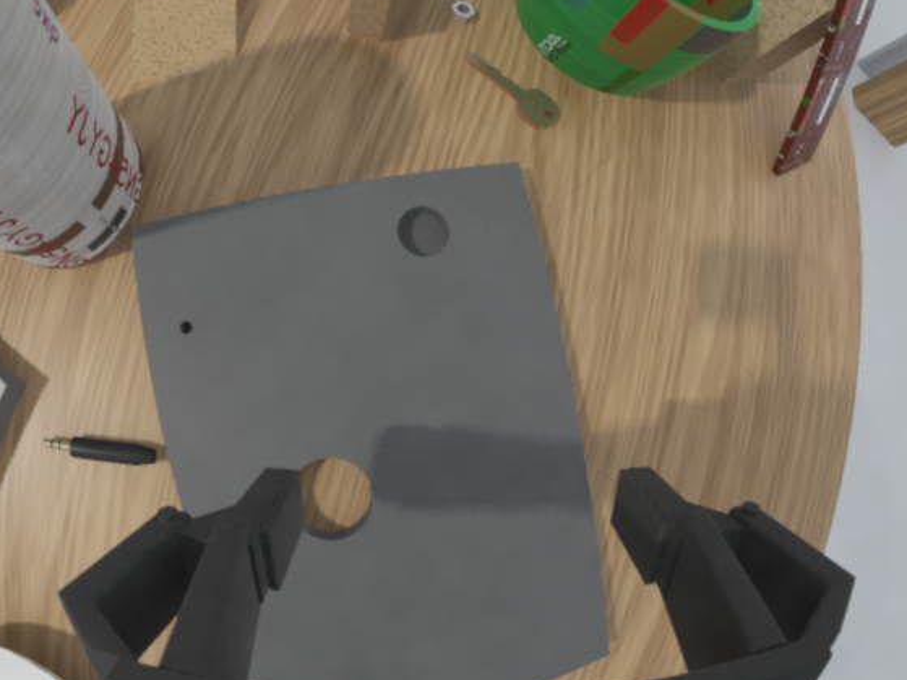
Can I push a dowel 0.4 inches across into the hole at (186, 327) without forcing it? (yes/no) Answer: No.
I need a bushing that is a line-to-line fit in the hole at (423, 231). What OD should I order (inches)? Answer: 0.8 inches.
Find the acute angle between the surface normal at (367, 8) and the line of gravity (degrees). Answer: 90°.
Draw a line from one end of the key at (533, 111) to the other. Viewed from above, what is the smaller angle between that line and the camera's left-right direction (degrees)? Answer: 37°.
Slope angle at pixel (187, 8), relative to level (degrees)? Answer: 17°.
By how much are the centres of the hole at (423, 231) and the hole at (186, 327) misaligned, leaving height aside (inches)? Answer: 3.5 inches.
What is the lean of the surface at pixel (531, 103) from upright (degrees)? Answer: 90°.
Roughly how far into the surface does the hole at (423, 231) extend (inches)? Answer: 0.3 inches.
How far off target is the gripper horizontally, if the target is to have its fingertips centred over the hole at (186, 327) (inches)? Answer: 3.7 inches.
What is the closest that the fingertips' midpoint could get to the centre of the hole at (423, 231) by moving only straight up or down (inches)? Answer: 3.3 inches.
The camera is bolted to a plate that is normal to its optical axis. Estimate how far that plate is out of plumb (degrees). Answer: 74°.
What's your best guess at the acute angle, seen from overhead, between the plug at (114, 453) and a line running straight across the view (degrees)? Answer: 2°.
